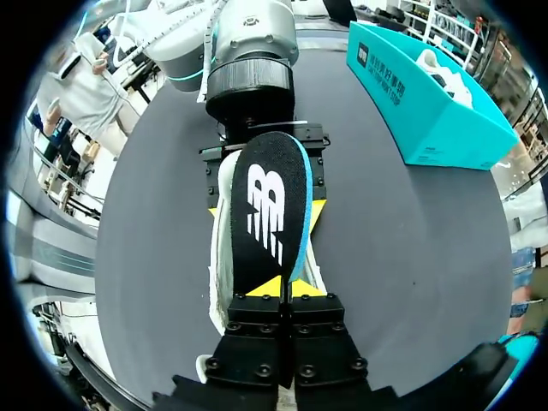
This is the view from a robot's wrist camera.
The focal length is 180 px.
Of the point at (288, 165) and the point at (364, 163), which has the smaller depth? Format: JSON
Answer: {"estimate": "point at (288, 165)"}
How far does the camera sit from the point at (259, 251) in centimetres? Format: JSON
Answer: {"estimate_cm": 11.1}
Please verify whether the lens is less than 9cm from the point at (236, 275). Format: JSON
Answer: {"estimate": false}
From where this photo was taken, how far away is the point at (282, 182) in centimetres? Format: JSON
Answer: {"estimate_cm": 10.2}
